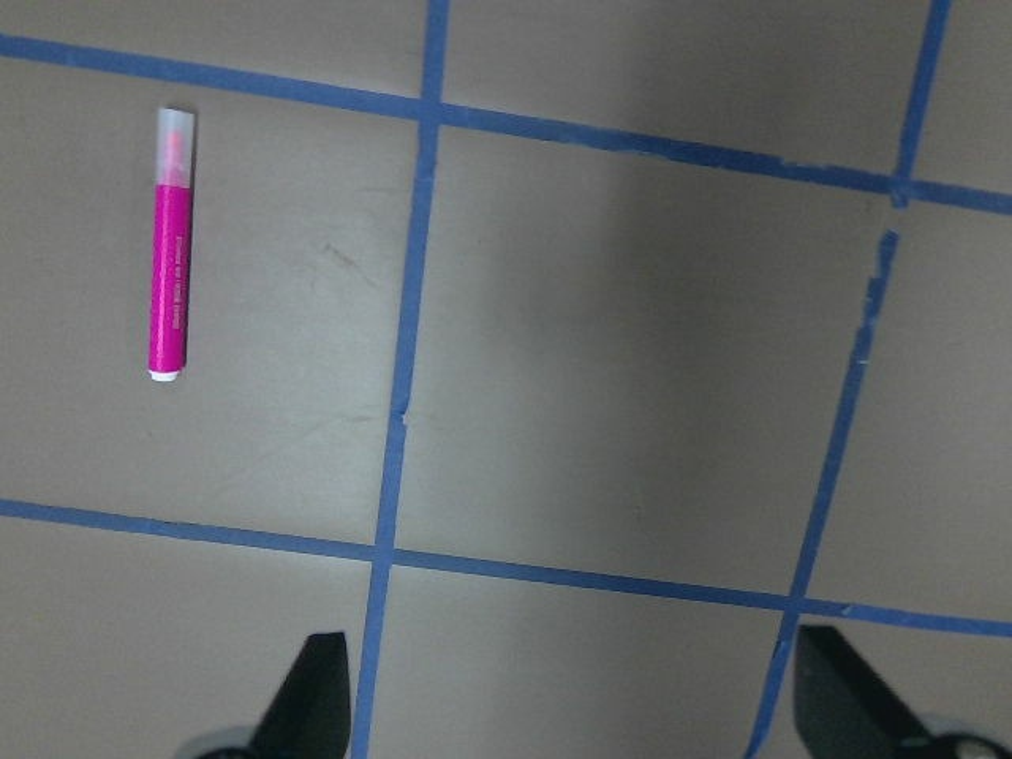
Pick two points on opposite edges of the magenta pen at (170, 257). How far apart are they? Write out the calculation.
True span ≈ 13.6 cm
Edge pixels: (166, 380), (176, 110)
Span in pixels = √((176 − 166)² + (380 − 110)²) = 270 px
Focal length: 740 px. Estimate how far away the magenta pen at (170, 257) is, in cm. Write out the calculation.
Distance from the camera = focal length × true span / span in pixels = 740 × 13.6 / 270 = 37.3 cm
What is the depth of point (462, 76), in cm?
35.3
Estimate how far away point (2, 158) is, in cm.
35.7
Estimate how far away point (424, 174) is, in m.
0.366
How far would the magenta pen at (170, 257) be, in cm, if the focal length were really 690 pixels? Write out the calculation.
Distance from the camera = focal length × true span / span in pixels = 690 × 13.6 / 270 = 34.8 cm
